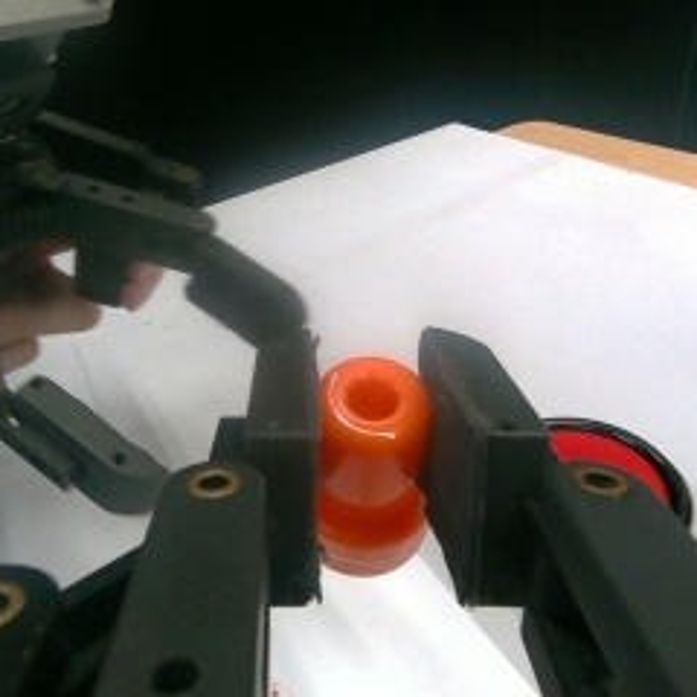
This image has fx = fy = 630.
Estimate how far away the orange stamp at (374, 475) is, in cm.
9.7
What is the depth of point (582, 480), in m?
0.071
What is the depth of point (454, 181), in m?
0.483
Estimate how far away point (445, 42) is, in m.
0.809
